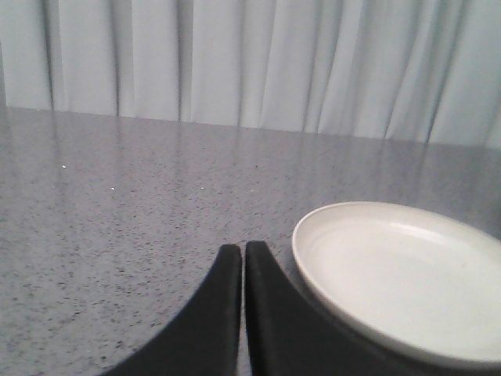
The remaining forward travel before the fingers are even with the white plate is 0.17 meters.
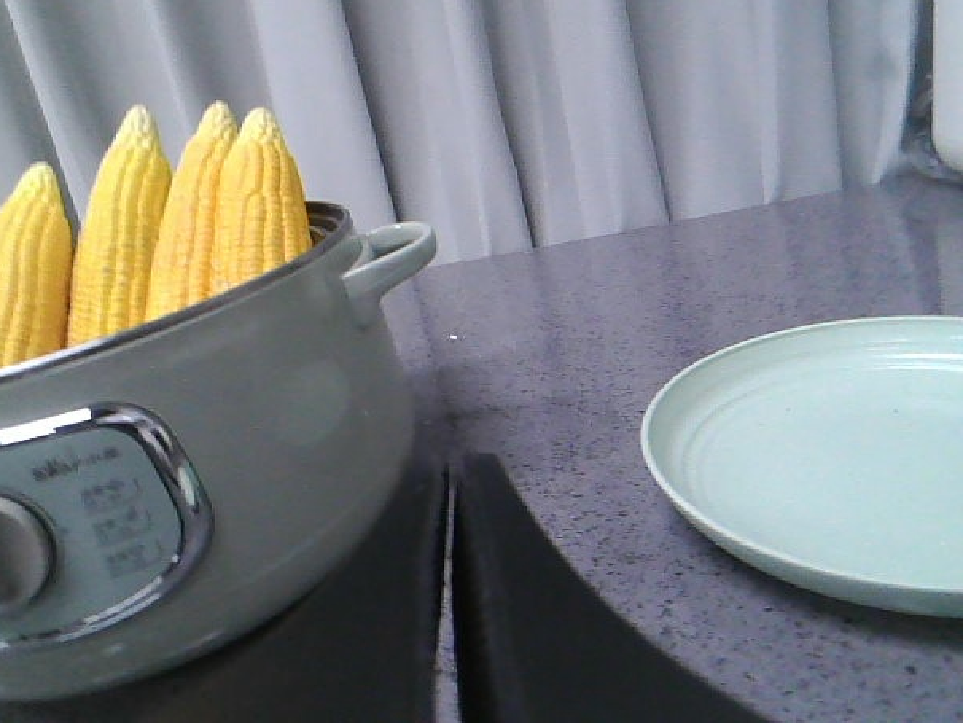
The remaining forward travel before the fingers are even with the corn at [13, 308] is 0.26 meters.
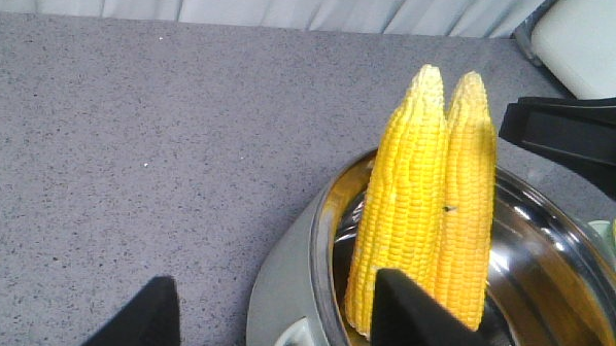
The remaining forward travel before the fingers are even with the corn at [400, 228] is 0.18 meters.
